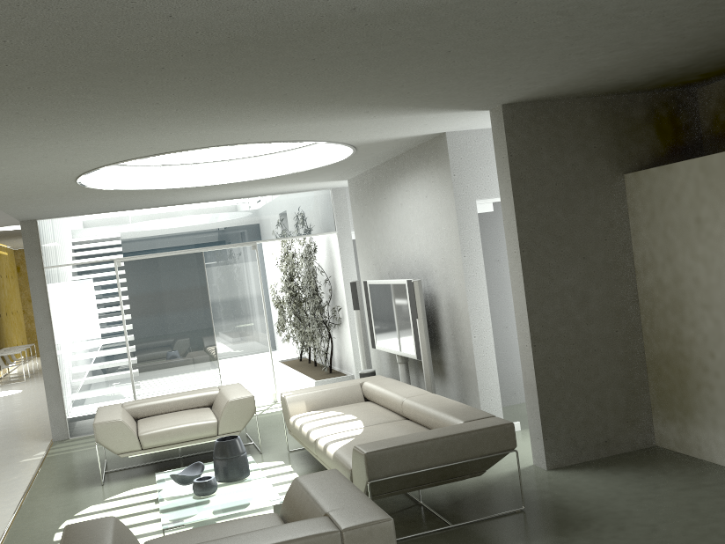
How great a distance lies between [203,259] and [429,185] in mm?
3890

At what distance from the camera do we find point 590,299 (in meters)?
5.86

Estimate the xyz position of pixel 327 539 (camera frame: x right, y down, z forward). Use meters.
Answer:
(-0.15, 1.16, 3.36)

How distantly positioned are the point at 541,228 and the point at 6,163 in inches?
150

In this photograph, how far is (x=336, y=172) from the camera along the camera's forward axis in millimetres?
8636

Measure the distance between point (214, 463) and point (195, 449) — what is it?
2.26m

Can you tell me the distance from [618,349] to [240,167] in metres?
4.32

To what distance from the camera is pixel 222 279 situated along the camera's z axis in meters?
10.0

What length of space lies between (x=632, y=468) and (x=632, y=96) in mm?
2780

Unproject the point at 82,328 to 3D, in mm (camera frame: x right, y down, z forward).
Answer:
(-3445, 698, 9562)

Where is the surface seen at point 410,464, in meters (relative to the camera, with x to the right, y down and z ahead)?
(0.29, 1.18, 4.75)

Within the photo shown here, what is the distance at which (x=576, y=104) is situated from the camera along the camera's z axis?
5.86 m

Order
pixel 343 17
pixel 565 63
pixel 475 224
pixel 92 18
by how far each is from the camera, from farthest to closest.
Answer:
pixel 475 224 → pixel 565 63 → pixel 343 17 → pixel 92 18

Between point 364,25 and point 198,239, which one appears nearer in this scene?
point 364,25

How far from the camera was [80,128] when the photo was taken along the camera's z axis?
456 cm

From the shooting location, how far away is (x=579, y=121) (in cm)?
586

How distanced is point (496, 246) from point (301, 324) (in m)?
5.46

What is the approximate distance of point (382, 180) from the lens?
8.43 meters

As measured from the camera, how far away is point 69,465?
802cm

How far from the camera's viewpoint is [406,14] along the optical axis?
3.21 metres

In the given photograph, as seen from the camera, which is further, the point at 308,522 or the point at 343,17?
the point at 308,522

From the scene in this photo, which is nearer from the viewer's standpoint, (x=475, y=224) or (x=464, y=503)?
(x=464, y=503)

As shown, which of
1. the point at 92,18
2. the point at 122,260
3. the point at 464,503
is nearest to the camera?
the point at 92,18
